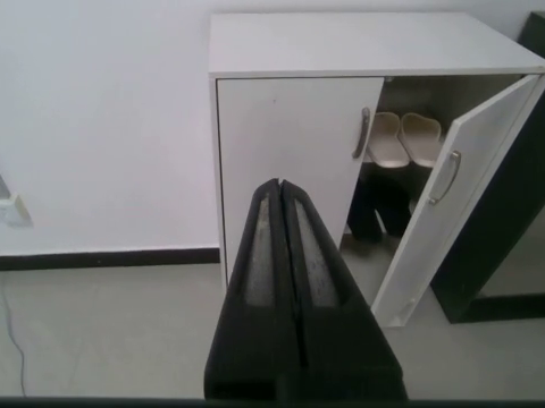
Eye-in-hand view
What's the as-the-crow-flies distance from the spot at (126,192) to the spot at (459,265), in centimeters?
I'd say 98.2 centimetres.
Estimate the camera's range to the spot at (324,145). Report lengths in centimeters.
63.5 centimetres from the camera.
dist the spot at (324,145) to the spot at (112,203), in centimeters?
~68.9 centimetres
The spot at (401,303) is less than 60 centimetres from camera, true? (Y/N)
N
